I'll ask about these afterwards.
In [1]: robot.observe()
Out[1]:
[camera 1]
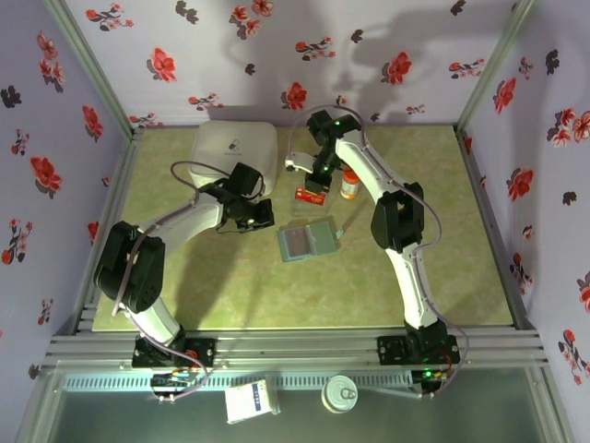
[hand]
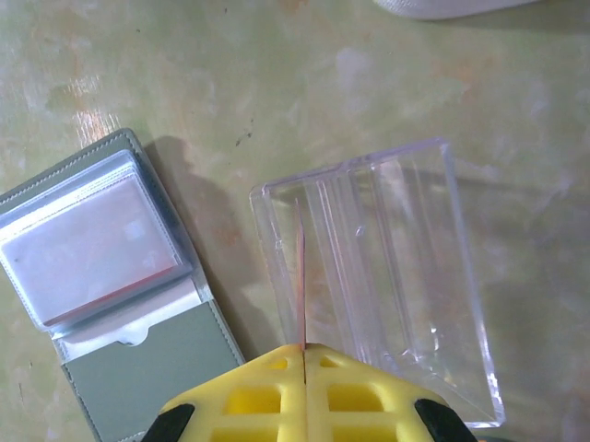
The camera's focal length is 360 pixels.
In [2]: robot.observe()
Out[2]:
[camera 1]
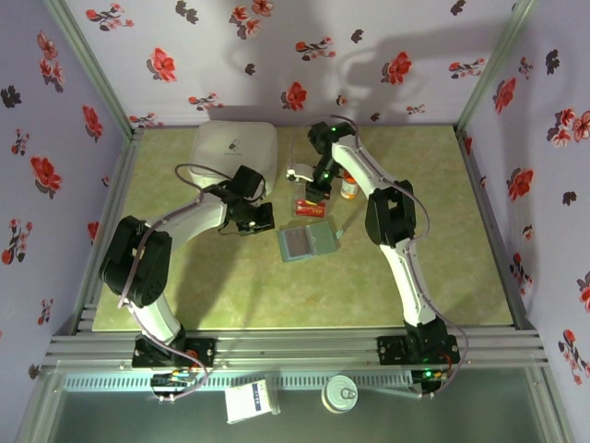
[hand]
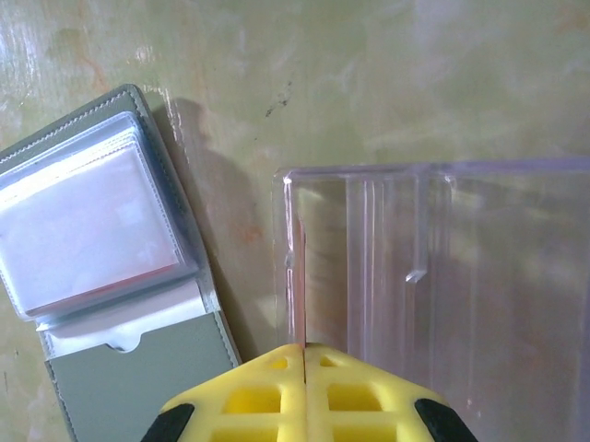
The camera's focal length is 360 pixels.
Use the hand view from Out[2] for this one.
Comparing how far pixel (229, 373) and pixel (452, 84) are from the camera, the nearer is pixel (229, 373).
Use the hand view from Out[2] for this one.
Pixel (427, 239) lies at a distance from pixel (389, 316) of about 34 millimetres.
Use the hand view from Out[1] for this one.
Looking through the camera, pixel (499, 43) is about 167 millimetres away.
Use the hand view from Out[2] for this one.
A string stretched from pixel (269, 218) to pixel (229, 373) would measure 79 millimetres.
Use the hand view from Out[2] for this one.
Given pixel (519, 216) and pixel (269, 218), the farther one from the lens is pixel (269, 218).
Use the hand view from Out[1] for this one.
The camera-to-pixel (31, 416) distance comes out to 220 millimetres.
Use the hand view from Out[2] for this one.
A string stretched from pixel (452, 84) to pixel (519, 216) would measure 52 millimetres.
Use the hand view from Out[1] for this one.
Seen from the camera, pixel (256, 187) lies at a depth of 188 millimetres.
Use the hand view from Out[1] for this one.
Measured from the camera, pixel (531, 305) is 179 millimetres away.
